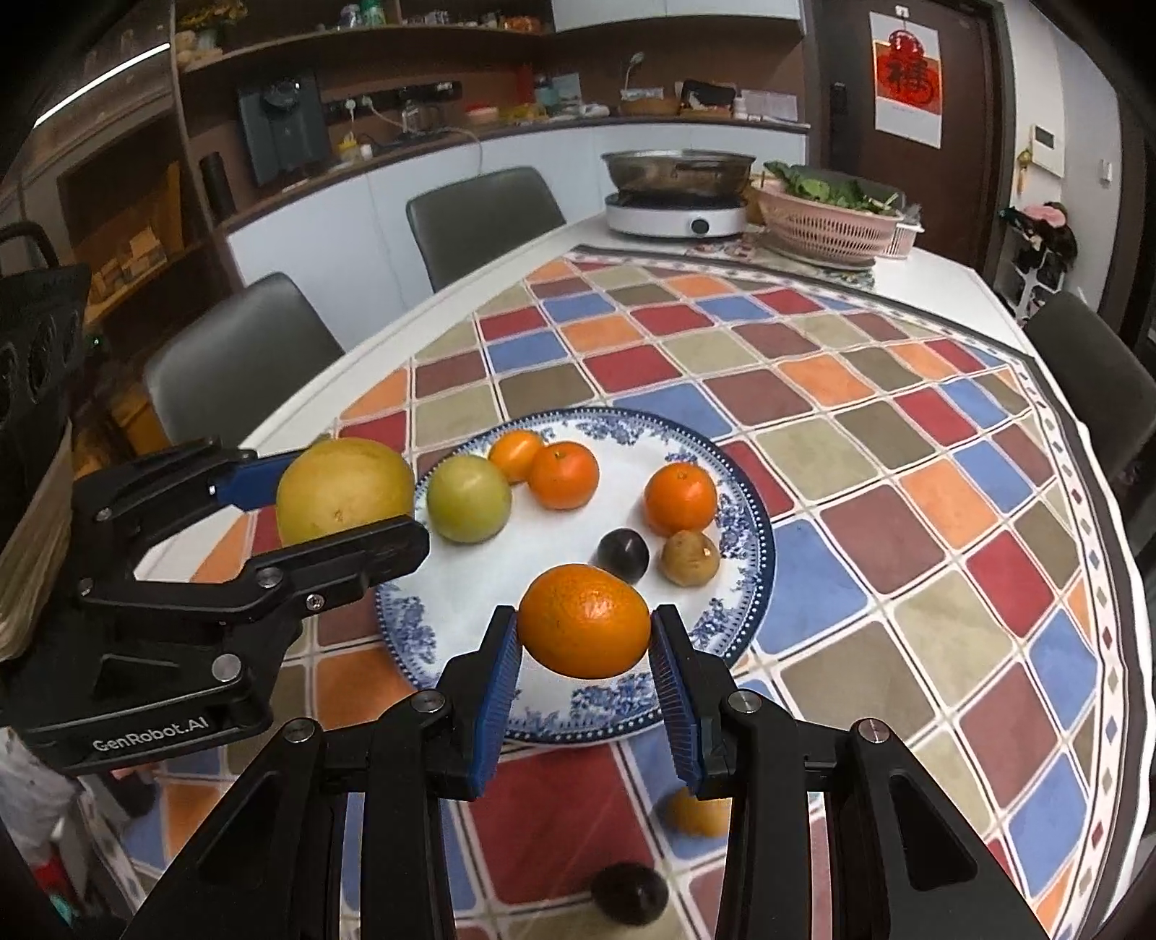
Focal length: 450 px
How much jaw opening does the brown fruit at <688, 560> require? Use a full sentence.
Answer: To grasp the brown fruit at <688, 560>, the gripper must open about 29 millimeters.
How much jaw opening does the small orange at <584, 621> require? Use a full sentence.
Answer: To grasp the small orange at <584, 621>, the gripper must open about 35 millimeters.
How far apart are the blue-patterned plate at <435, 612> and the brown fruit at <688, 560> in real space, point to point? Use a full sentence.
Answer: The direct distance between the blue-patterned plate at <435, 612> and the brown fruit at <688, 560> works out to 130 millimeters.
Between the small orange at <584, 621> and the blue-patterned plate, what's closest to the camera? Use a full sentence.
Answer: Between the small orange at <584, 621> and the blue-patterned plate, the one more in the foreground is the small orange.
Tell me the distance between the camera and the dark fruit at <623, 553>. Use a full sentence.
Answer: The range from the camera to the dark fruit at <623, 553> is 214 millimeters.
